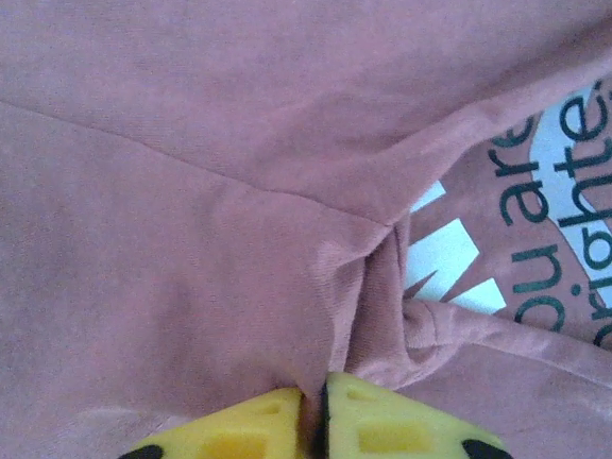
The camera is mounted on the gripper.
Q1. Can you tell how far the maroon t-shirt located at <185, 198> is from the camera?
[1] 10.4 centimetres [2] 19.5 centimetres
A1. 1

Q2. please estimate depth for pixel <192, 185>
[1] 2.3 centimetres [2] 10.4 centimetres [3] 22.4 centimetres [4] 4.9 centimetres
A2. 2

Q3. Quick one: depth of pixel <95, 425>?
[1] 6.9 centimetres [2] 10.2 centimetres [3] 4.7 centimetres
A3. 2

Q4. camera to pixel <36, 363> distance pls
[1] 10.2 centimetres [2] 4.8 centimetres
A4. 1

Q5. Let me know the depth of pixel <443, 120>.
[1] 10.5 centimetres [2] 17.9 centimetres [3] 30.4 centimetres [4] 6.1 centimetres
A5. 1

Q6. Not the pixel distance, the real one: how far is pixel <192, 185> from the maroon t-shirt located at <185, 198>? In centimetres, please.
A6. 0.4 centimetres

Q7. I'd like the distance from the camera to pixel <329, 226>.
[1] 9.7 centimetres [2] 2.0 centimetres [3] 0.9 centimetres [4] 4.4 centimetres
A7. 1

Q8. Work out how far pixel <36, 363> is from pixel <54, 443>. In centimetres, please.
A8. 2.0 centimetres

